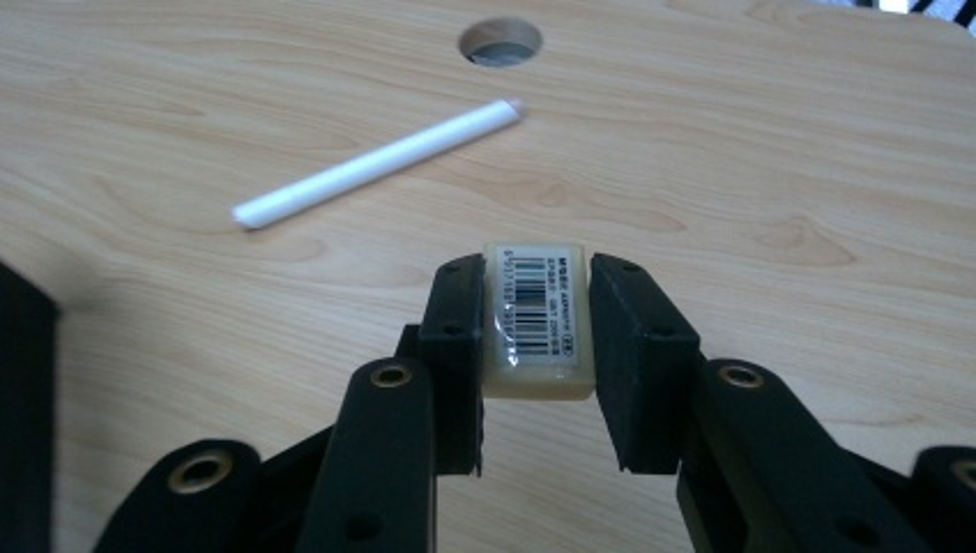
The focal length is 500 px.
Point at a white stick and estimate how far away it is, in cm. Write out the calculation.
Pixel: (443, 137)
Edges: (238, 221), (519, 106)
Size in pixels = √((519 - 238)² + (221 - 106)²) = 304 px
True size ≈ 14.2 cm
Depth = focal length · true size / size in pixels = 500 · 14.2 / 304 = 23.4 cm
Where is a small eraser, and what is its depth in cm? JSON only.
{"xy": [537, 344], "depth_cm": 9.2}
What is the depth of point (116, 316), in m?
0.210
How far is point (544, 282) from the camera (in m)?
0.098
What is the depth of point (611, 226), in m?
0.217
